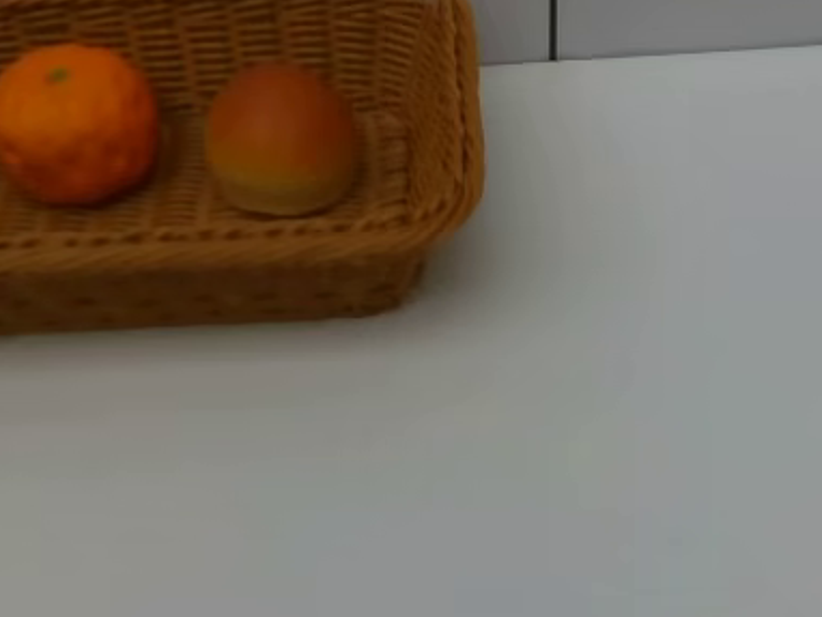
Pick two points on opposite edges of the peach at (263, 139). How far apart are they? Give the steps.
Physical size ~ 6.9 cm
Edge pixels: (205, 139), (364, 139)
Apparent size = 364 - 205 = 159 px
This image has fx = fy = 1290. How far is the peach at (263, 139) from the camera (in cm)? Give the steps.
Depth = focal length * physical size / apparent size = 1290 * 6.9 / 159 = 56.0 cm
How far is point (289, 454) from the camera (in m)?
0.501
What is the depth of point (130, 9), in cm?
60.9
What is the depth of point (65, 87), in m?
0.557
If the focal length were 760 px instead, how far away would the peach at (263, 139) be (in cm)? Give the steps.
Depth = focal length * physical size / apparent size = 760 * 6.9 / 159 = 33.0 cm
